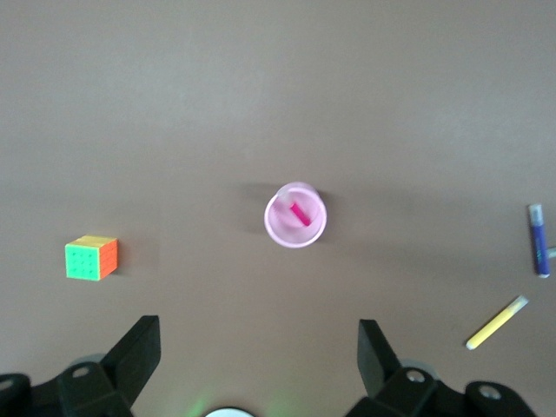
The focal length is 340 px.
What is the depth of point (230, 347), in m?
0.654
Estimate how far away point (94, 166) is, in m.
0.598
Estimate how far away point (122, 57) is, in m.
0.557
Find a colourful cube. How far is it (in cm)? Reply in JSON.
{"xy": [91, 257], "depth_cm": 57.2}
